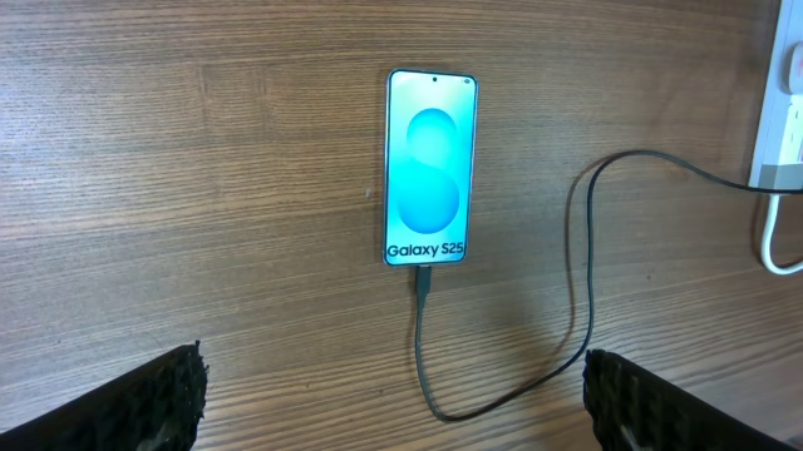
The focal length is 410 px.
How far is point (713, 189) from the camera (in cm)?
42.4
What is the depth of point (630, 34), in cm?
35.1
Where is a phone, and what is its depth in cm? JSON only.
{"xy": [430, 117], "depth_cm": 30.1}
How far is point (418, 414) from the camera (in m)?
0.365
